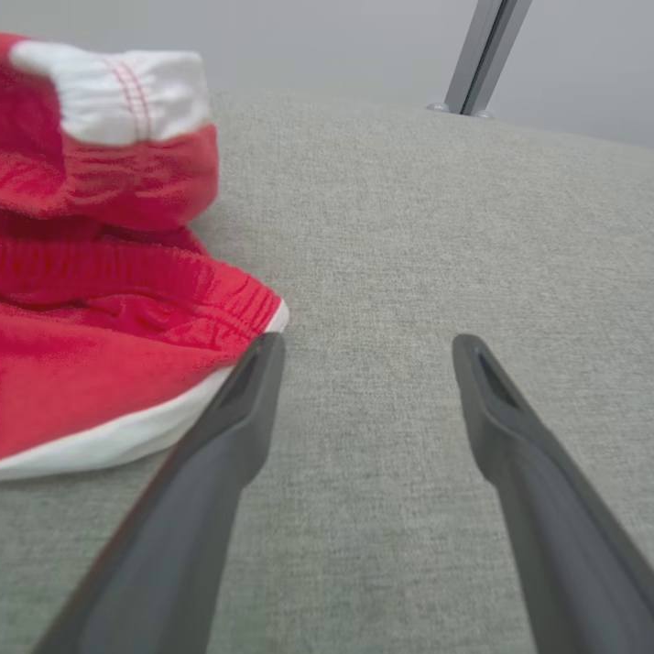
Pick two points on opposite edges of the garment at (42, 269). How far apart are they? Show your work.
Real size ≈ 9.3 cm
Edge pixels: (42, 43), (42, 474)
Apparent size = 474 − 43 = 431 px
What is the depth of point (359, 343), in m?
0.170
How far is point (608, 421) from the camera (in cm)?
17.0
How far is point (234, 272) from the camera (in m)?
0.134
